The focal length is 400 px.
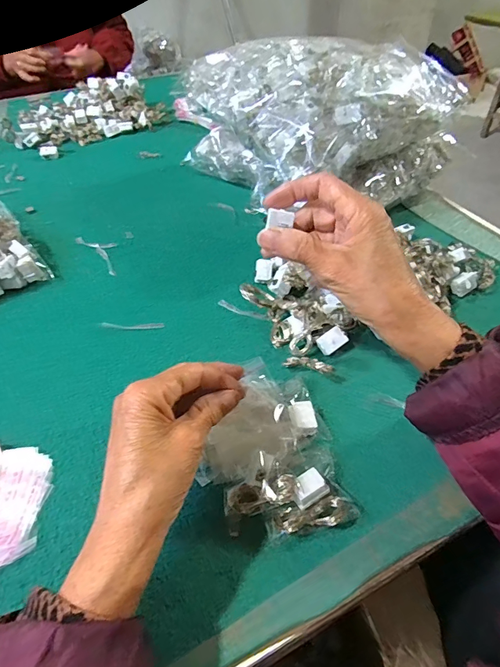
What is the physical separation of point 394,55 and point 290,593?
563 millimetres

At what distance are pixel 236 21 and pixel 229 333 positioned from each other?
5.981 ft

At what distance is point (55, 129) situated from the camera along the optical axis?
2.438 ft

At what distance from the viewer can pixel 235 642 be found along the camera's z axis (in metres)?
0.24

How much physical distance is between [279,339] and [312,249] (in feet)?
0.51

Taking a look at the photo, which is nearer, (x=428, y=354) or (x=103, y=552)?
(x=103, y=552)

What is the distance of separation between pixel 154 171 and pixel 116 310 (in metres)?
0.33

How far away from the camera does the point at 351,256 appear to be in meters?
0.26

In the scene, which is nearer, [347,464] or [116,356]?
[347,464]

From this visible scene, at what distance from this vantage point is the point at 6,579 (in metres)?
0.27

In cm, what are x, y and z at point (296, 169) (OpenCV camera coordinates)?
(5.1, -18.2, 43.9)

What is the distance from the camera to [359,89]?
1.406ft

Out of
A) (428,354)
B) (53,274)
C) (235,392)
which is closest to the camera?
(428,354)

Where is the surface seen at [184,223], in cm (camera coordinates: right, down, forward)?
(-9.5, -16.0, 57.2)

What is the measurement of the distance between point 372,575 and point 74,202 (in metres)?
0.61

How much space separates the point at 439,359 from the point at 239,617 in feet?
0.69

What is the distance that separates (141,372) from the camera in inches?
15.28

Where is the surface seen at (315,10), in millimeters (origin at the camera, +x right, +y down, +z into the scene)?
(298, -1463, 1794)

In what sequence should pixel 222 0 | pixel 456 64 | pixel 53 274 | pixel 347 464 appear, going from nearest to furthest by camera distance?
pixel 347 464
pixel 53 274
pixel 222 0
pixel 456 64

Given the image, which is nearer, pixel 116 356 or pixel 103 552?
pixel 103 552

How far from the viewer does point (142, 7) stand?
1.54 meters

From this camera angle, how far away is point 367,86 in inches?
17.10

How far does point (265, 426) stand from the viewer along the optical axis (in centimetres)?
32.1
